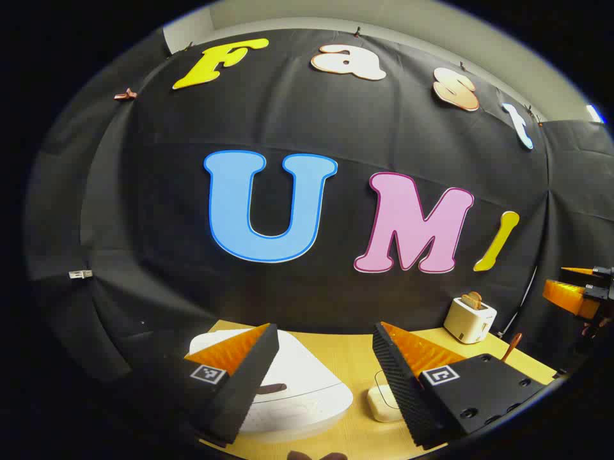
The spot at (341, 137) has a depth from the camera of 465 mm.
As far as I can tell, the spot at (291, 257) is 528 mm from the camera.
Relative to the camera, the spot at (293, 167) is deeper than the spot at (269, 341) by 365 mm.
From the viewpoint of this photo, the spot at (160, 270) is 553 mm away.
